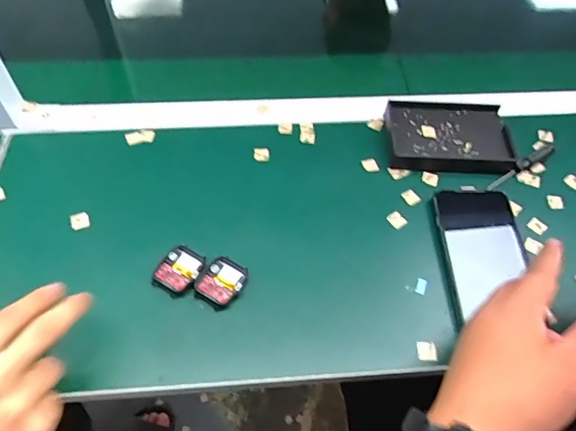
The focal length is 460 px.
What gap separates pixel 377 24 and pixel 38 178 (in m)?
0.918

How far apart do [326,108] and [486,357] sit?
1.211 feet

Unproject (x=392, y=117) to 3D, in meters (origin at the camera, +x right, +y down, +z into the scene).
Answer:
(0.125, -0.117, 0.545)

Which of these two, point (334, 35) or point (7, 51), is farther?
point (334, 35)

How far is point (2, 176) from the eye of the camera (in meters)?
0.491

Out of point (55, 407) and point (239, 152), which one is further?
point (239, 152)

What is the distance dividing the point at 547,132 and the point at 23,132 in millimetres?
620

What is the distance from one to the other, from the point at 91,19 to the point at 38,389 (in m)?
0.775

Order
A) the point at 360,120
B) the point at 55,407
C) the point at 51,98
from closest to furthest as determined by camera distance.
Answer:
the point at 55,407, the point at 360,120, the point at 51,98

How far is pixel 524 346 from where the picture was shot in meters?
0.286

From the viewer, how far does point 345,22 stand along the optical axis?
1.157 m

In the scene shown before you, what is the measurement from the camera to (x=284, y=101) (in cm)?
56.0

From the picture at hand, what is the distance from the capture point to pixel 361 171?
51.6 cm

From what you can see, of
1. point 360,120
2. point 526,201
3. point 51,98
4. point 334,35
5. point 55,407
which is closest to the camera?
point 55,407

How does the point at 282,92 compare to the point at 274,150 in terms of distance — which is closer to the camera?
the point at 274,150

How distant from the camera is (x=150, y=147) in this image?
52.2 cm

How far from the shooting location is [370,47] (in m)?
1.258

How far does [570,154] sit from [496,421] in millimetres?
399

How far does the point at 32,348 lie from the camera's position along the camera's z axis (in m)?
0.315

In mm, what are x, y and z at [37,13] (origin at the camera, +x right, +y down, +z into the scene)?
(-447, -361, 814)

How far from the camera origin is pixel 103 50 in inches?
37.38

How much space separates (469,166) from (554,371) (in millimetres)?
274

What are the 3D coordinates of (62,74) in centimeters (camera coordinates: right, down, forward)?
(-31.8, -19.9, 64.4)
